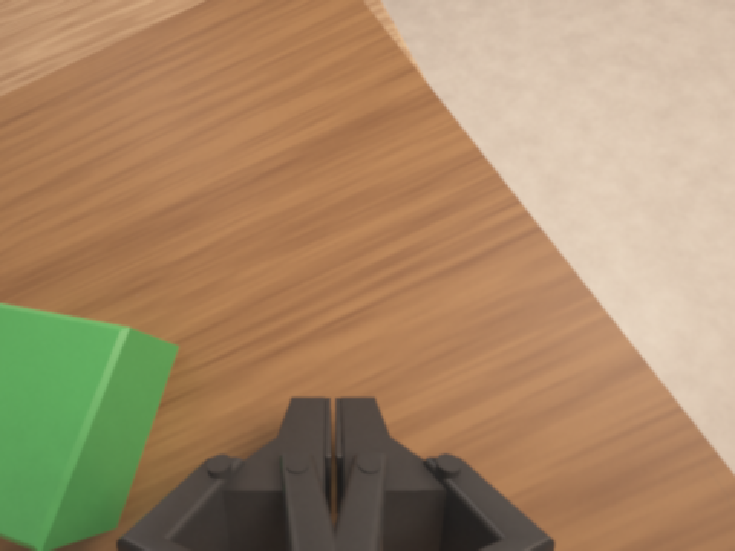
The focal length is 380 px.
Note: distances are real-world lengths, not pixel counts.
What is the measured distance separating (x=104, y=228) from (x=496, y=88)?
49.72 inches

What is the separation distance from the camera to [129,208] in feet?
0.477

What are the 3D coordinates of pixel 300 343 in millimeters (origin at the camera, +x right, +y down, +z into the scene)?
(-22, 22, 119)

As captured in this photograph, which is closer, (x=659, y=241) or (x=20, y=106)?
(x=20, y=106)

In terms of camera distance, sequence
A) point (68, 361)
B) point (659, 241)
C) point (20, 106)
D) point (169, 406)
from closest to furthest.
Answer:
point (68, 361) < point (169, 406) < point (20, 106) < point (659, 241)

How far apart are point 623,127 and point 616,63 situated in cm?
23.3

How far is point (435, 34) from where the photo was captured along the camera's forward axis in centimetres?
129.2

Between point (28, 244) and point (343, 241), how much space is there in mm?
133

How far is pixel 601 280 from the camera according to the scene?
934mm

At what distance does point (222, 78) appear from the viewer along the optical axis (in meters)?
0.169

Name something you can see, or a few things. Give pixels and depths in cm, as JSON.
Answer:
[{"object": "block", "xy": [17, 421], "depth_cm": 8.8}]

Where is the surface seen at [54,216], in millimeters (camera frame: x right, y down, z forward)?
(-133, -25, 148)

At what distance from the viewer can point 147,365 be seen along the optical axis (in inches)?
4.18

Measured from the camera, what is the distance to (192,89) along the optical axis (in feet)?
0.551

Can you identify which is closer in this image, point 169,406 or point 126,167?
point 169,406

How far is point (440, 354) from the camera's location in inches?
4.51

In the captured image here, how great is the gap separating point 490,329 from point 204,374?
9.0 cm

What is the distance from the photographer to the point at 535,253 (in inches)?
4.89
